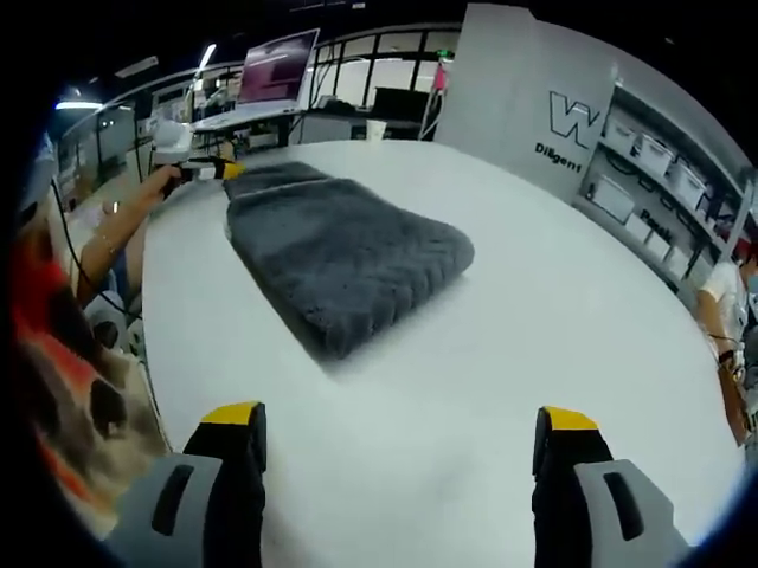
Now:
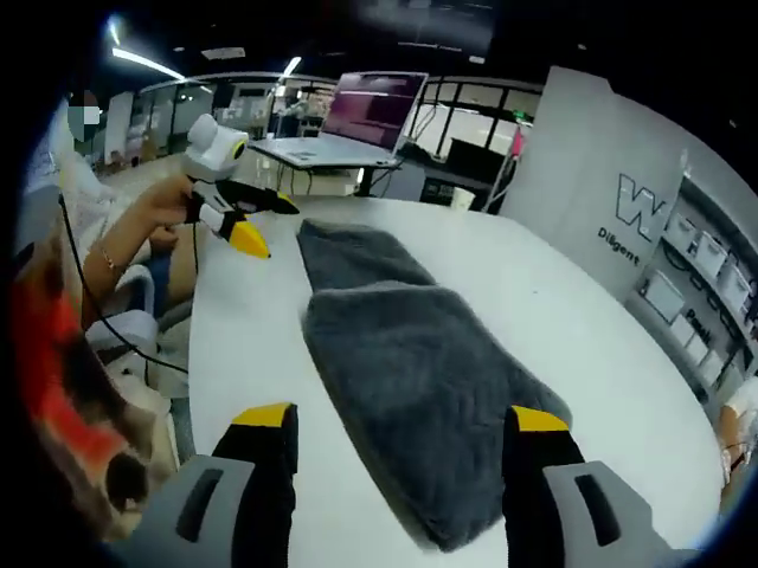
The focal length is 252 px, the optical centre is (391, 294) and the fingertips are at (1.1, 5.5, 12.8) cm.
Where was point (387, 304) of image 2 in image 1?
[292, 196]
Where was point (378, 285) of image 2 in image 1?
[283, 186]
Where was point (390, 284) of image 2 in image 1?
[295, 186]
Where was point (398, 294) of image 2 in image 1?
[299, 187]
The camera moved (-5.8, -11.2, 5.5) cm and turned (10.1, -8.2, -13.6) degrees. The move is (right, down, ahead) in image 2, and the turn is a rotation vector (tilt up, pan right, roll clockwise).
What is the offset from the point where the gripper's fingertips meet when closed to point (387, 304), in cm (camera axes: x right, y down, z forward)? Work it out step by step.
Match in image 1: (292, 196)
Lens distortion: too large to triangulate
Depth by eye ≈ 27.7 cm
Right of the camera = (x − centre x) × depth ÷ focal length = (387 − 391) × 27.7 ÷ 252 = -0.4 cm
Down from the camera = (y − centre y) × depth ÷ focal length = (304 − 294) × 27.7 ÷ 252 = 1.1 cm
From the fingertips = (right, down, depth) − fingertips = (-0.4, 1.1, 27.7) − (1.1, 5.5, 12.8) = (-1.5, -4.4, 14.9) cm
Would closing now pinch that exact spot? no
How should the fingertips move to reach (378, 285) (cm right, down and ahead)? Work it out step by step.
Match in image 1: (283, 186)
Lens distortion: too large to triangulate
Depth by eye ≈ 31.2 cm
Right of the camera = (x − centre x) × depth ÷ focal length = (378 − 391) × 31.2 ÷ 252 = -1.6 cm
Down from the camera = (y − centre y) × depth ÷ focal length = (285 − 294) × 31.2 ÷ 252 = -1.1 cm
From the fingertips = (right, down, depth) − fingertips = (-1.6, -1.1, 31.2) − (1.1, 5.5, 12.8) = (-2.7, -6.6, 18.4) cm
Would closing now pinch that exact spot? no
